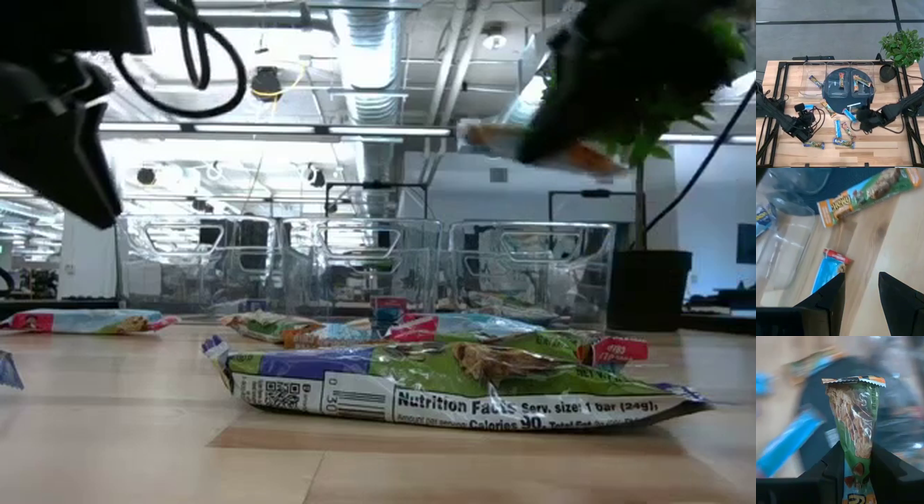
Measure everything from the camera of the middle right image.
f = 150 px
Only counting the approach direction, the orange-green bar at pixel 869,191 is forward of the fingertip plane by 11.0 cm.
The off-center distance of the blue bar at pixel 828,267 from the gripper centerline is 3.7 cm to the left.
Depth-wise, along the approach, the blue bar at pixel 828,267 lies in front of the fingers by 8.3 cm.
